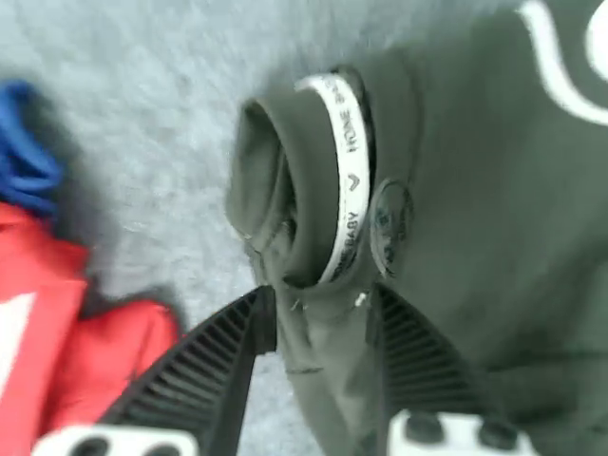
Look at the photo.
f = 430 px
more distant: the spot at pixel [213, 395] or the spot at pixel [100, 392] = spot at pixel [100, 392]
distance from camera to the spot at pixel [65, 402] (millimetres) = 176
direct distance the spot at pixel [65, 402]–the spot at pixel [395, 319] (millimetres) = 145
viewer distance to the spot at pixel [395, 319] (millimetres) = 110
camera-nearest of the spot at pixel [58, 398] and the spot at pixel [386, 380] = spot at pixel [386, 380]
